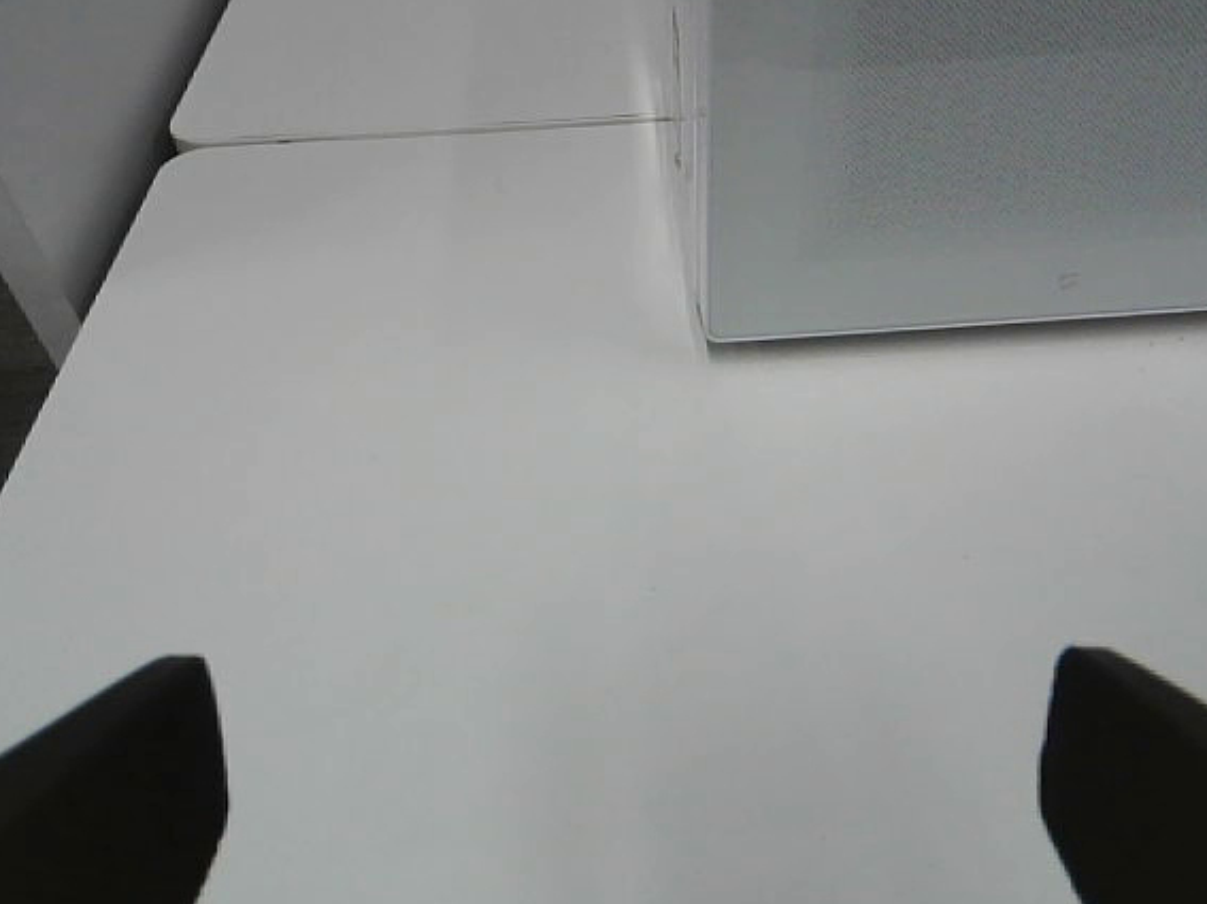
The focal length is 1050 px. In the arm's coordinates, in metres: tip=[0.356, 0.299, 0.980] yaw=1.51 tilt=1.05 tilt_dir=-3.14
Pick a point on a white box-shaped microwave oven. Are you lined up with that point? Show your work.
White box-shaped microwave oven: at (905, 158)
Where the gripper would land if lowered vertically: below the image
Offset right in the image ≈ 0.098 m
Offset up in the image ≈ 0.314 m
Image right, in the arm's axes = (cos(yaw), sin(yaw)) = (cos(1.51), sin(1.51)) = (0.061, 0.998)
Image up, in the arm's axes = (-sin(yaw), cos(yaw)) = (-0.998, 0.061)
Move = offset right × image right + offset up × image up = 0.098 × (0.061, 0.998) + 0.314 × (-0.998, 0.061) = (-0.307, 0.117) m
Goal = tip + move = (0.356, 0.299) + (-0.307, 0.117) = (0.049, 0.416) m
Distance to move = √((-0.307)² + 0.117²) = 0.329 m
Lined up (within 0.02 m)? 0.329 ≥ 0.02, so no
